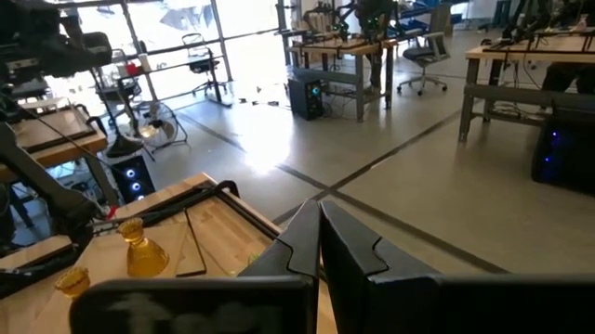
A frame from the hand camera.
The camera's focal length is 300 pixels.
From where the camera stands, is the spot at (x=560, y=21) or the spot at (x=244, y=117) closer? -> the spot at (x=560, y=21)
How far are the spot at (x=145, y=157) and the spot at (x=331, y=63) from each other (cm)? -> 258 centimetres
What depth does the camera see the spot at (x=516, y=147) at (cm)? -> 276 centimetres
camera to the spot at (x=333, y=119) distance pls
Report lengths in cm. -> 390 centimetres
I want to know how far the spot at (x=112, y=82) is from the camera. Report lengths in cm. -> 401 centimetres
